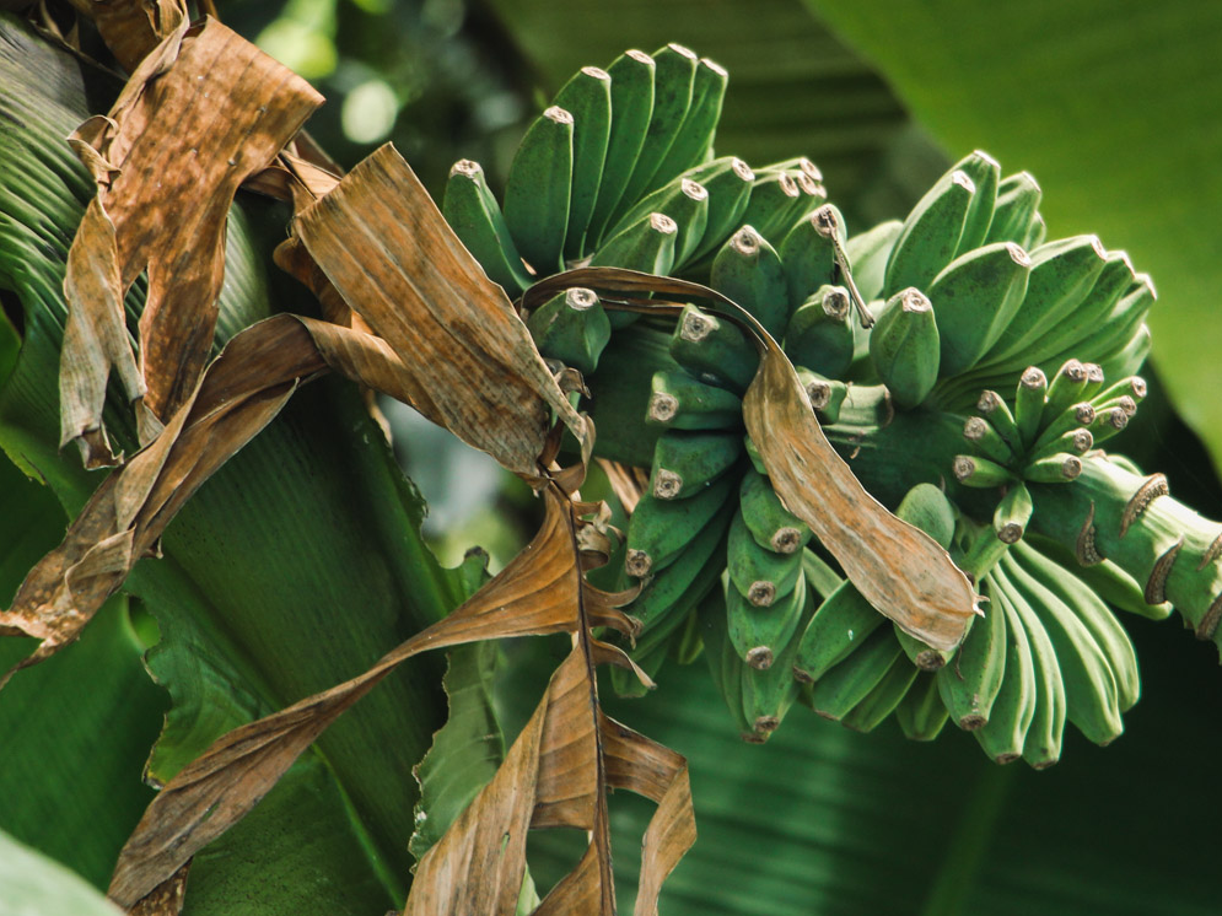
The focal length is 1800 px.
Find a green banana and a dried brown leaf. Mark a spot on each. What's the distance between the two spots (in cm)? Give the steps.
Green banana: at (1043, 674), depth ≈ 91.5 cm
Dried brown leaf: at (299, 726), depth ≈ 81.5 cm
Gap across the image ≈ 34.9 cm
Depth gap = 91.5 - 81.5 = 10.0 cm
Distance = √(gap across the image² + depth gap²) = √(34.9² + 10.0²) = 36.3 cm
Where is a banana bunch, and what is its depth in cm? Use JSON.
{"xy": [894, 399], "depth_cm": 89.2}
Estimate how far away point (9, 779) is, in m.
1.008
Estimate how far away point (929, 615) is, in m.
0.791
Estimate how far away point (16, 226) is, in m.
0.815
